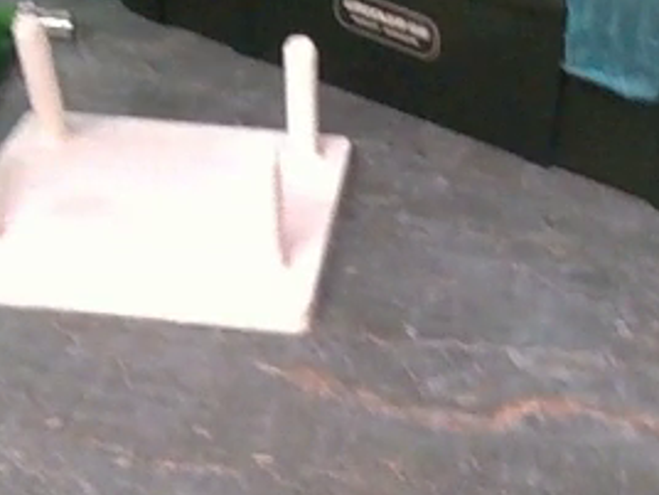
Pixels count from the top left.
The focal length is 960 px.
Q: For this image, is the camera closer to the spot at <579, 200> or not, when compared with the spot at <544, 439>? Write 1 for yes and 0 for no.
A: 0
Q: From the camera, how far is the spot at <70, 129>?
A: 18.0 inches
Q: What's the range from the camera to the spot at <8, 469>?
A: 13.1 inches
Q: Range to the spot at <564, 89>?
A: 16.6 inches
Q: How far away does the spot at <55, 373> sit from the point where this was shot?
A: 14.4 inches
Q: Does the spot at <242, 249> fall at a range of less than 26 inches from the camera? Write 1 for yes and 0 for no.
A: 1
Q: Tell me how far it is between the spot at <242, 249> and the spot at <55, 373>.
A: 3.4 inches
